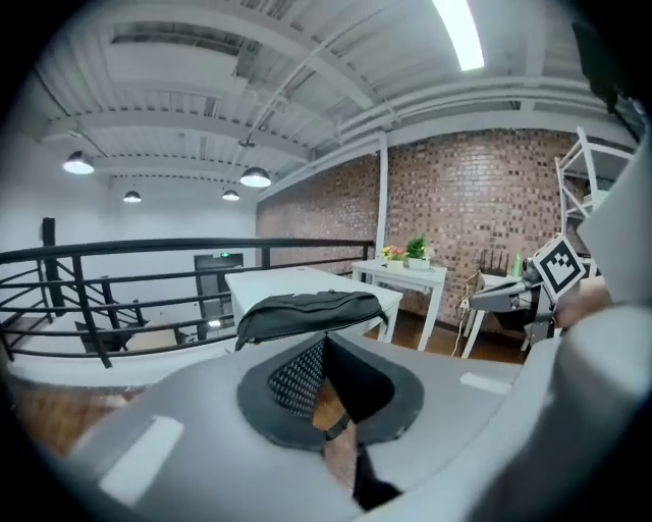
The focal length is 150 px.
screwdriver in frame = no
